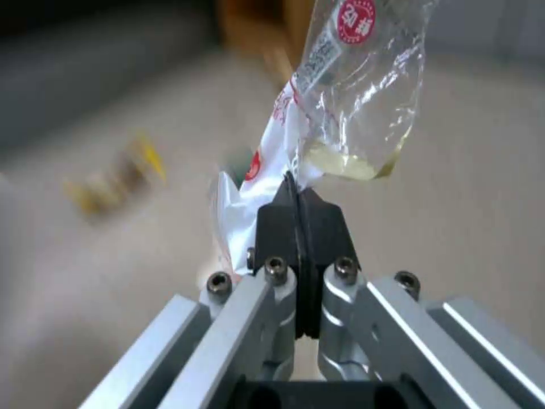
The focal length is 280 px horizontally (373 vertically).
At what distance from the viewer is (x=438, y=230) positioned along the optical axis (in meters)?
0.48

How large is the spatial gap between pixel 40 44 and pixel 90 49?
113 millimetres

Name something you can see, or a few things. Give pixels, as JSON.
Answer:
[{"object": "wrapper", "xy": [358, 96]}]

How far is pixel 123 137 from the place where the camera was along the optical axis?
31.66 inches

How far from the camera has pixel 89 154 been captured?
749mm

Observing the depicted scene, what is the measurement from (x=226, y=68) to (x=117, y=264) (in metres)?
0.85

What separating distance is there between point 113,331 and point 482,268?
1.819ft

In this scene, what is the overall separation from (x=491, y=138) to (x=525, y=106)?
217mm

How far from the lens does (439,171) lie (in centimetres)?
59.1

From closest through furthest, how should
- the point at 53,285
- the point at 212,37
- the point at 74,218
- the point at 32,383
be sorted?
the point at 32,383 → the point at 53,285 → the point at 74,218 → the point at 212,37

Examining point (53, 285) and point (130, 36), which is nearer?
point (53, 285)

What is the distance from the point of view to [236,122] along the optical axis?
2.696 ft

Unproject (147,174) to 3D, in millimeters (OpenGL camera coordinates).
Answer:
(-282, 51, -627)

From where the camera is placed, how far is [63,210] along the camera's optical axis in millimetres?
600

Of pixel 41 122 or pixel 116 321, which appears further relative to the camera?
pixel 41 122

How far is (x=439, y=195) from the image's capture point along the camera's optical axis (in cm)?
53.9

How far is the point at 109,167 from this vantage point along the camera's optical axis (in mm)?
701

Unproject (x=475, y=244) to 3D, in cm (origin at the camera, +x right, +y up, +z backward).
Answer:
(33.4, -5.0, -45.0)
